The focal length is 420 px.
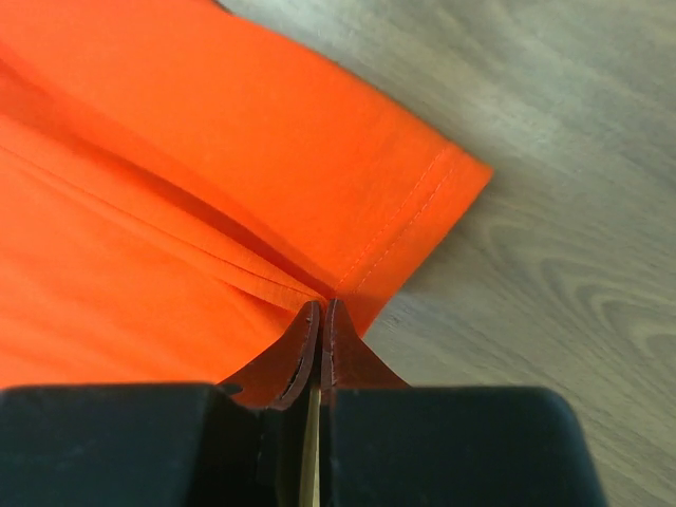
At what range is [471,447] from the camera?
0.101ft

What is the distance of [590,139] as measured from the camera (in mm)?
139

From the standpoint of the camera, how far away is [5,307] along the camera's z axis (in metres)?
0.21

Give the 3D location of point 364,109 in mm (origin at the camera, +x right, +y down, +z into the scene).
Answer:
(9, -53, 150)

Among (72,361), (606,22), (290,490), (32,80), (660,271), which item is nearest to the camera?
(290,490)

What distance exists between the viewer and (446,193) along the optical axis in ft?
0.50

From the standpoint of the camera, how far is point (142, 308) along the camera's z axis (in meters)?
0.20

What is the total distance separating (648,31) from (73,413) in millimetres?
168

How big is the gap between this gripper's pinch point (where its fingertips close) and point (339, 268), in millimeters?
25

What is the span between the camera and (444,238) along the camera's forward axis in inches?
6.36

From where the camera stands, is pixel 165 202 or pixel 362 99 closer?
pixel 362 99

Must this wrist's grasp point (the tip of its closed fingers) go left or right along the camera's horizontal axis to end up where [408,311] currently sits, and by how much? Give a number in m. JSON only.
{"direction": "right", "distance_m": 0.034}

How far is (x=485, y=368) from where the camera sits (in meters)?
0.18

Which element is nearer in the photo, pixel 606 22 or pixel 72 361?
pixel 606 22

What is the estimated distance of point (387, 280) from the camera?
0.547 feet

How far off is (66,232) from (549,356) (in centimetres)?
22.3

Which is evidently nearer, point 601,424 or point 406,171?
point 406,171

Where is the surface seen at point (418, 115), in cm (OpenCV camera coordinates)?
(2.8, -5.0, 14.8)

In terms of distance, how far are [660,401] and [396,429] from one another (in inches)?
7.51

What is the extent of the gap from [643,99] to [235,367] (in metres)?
0.19

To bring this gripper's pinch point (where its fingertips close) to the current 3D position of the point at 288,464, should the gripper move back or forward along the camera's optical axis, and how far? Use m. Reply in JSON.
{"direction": "back", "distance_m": 0.092}

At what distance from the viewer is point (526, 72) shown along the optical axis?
0.14m

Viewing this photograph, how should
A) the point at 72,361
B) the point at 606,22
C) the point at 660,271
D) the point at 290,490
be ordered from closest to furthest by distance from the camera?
the point at 290,490
the point at 606,22
the point at 660,271
the point at 72,361

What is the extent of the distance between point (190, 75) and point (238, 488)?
156mm

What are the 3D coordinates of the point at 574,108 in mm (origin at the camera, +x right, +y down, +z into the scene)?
(77, -49, 136)

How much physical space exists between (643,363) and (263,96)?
18.1cm

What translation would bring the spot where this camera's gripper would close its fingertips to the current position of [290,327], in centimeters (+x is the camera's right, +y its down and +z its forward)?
(-0.8, 0.0, -3.4)
